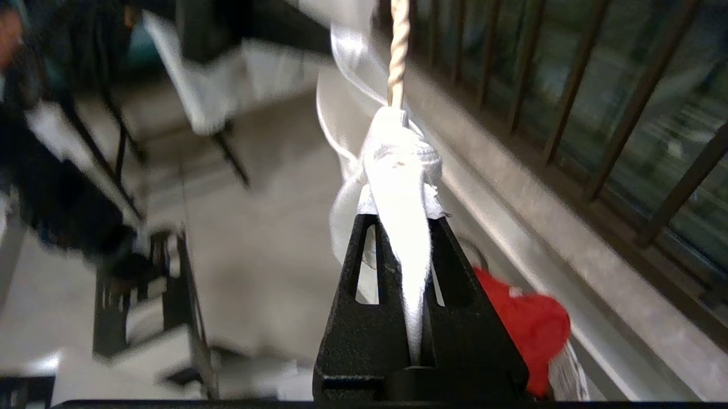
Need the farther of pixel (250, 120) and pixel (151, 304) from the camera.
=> Pixel (250, 120).
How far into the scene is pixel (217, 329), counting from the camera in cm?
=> ~106.2 cm.
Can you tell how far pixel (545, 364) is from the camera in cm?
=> ~58.0 cm.
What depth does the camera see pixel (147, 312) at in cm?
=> ~58.3 cm.
